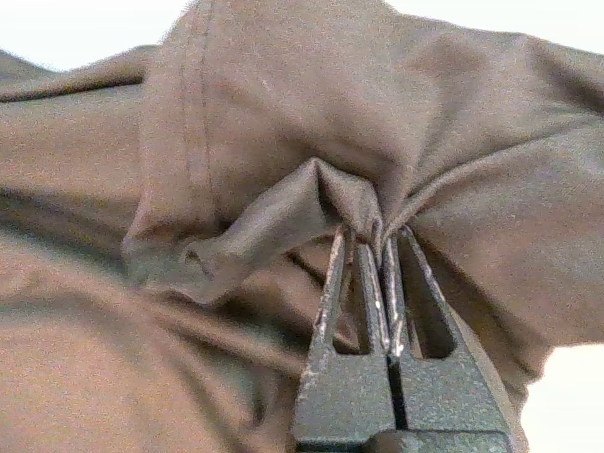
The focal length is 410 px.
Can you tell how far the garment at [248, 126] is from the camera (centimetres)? It's roughly 13.7 cm from the lens.
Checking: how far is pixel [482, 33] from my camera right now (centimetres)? About 13.7 cm.
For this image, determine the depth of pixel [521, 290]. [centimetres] The camera is 13.9 cm from pixel [521, 290].
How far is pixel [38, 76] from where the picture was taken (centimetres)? Its depth is about 14.9 cm.
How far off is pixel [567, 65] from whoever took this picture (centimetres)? Estimated at 13.4 cm.
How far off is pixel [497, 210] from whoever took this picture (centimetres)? The depth is 13.5 cm.
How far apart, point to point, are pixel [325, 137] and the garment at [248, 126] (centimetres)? Approximately 2.6 cm.
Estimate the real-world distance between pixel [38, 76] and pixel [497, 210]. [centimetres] Looks like 16.7 cm.
